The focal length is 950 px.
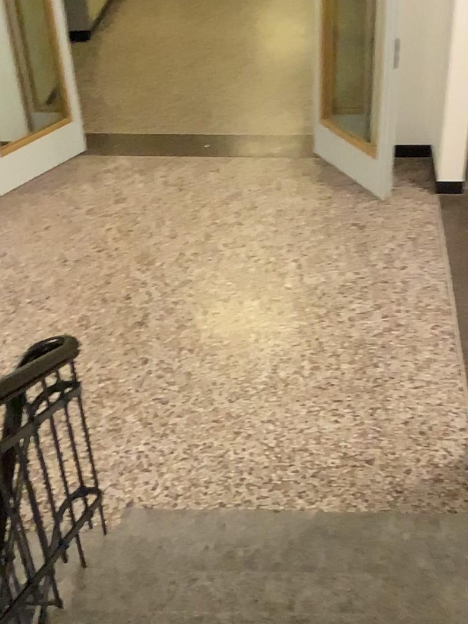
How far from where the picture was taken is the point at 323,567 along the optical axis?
344 centimetres

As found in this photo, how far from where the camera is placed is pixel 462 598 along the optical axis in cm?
314

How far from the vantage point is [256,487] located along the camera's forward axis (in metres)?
4.31

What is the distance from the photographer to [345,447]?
4.53 m

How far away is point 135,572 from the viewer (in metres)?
3.44
